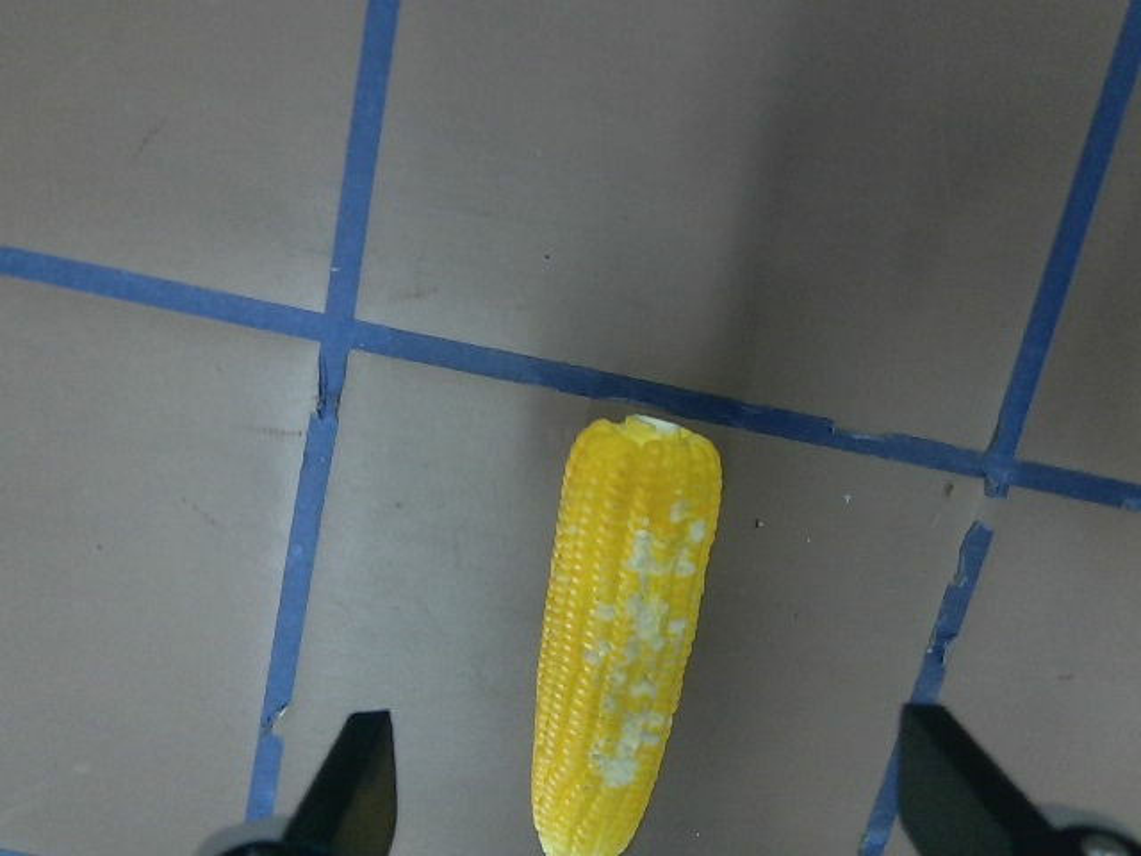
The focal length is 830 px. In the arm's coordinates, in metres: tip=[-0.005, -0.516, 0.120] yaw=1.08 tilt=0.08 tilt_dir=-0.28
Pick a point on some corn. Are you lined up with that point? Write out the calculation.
Corn: pixel (639, 503)
Spot straight below the gripper: (612, 560)
Gap right in the image ≈ 0.008 m
Gap up in the image ≈ 0.018 m
Image right, in the arm's axes = (cos(yaw), sin(yaw)) = (cos(1.08), sin(1.08)) = (0.471, 0.882)
Image up, in the arm's axes = (-sin(yaw), cos(yaw)) = (-0.882, 0.471)
Move = gap right × image right + gap up × image up = 0.008 × (0.471, 0.882) + 0.018 × (-0.882, 0.471) = (-0.012, 0.016) m
New position = tip + move = (-0.005, -0.516) + (-0.012, 0.016) = (-0.017, -0.500) m
Distance to move = √((-0.012)² + 0.016²) = 0.02000 m
Lined up (within 0.02 m)? 0.02000 ≥ 0.02, so no
